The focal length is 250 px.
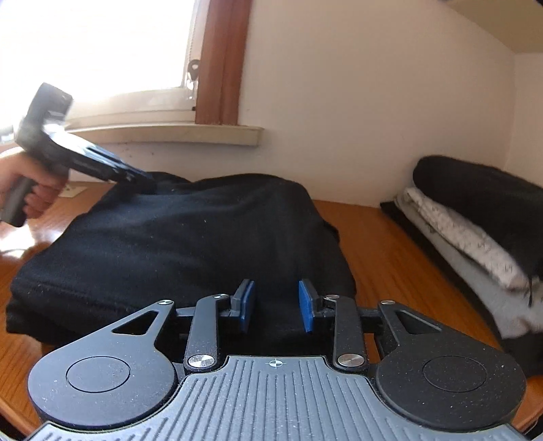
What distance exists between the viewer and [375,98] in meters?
0.380

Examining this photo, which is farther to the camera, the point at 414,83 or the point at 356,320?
the point at 414,83

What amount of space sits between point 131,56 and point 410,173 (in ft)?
2.235

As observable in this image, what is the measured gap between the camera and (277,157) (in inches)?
16.97

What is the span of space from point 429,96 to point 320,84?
227mm

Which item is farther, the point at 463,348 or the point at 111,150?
the point at 111,150

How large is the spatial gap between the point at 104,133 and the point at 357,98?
0.458m

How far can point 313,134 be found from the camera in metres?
0.413

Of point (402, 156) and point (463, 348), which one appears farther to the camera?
point (402, 156)

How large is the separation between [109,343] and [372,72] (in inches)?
19.81

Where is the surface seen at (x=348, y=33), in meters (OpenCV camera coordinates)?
(0.138, -0.370, 0.322)

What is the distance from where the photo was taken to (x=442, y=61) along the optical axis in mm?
325

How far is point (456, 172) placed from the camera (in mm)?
298

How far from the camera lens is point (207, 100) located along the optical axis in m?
0.368

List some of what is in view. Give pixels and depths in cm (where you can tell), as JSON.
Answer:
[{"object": "folded black garment", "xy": [176, 237]}, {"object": "white wall", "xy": [373, 101], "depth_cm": 38.3}, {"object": "windowsill", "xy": [190, 132], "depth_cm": 37.9}, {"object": "wooden table", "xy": [380, 237]}]

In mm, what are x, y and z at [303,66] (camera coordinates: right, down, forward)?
(57, -300, 356)

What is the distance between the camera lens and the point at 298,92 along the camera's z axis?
379 millimetres

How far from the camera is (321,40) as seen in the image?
13.05 inches
